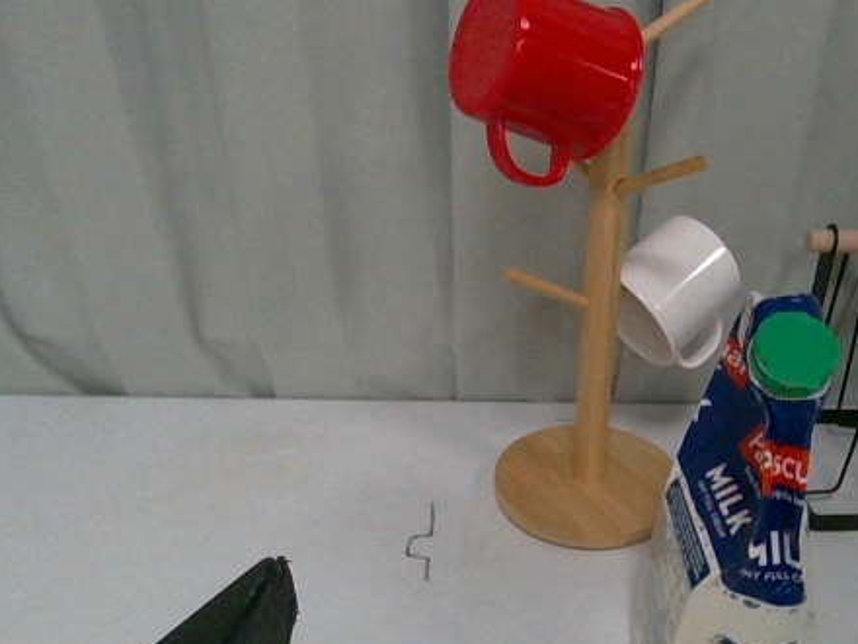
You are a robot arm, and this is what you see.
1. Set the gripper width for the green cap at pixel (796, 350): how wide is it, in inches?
1.2 in
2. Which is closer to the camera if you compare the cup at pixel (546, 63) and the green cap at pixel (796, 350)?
the green cap
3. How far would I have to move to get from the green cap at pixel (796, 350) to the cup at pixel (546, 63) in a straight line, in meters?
0.176 m
